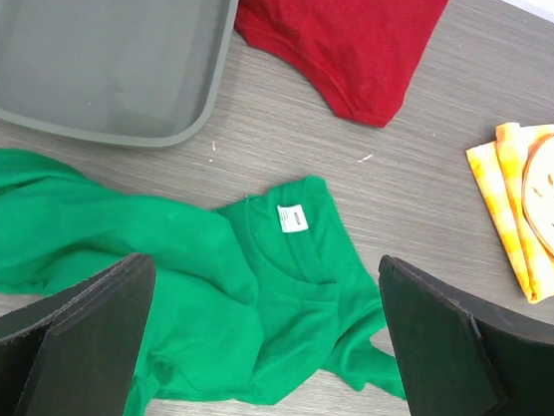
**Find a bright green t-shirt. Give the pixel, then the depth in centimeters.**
(224, 282), 34.7 cm

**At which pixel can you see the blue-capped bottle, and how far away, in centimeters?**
I don't see a blue-capped bottle.

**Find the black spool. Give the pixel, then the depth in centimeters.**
I can't find the black spool in this picture.

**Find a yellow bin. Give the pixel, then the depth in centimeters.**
This image doesn't seem to have a yellow bin in it.

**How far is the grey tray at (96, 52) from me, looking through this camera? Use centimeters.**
42.2 cm

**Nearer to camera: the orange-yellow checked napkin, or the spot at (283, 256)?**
The spot at (283, 256)

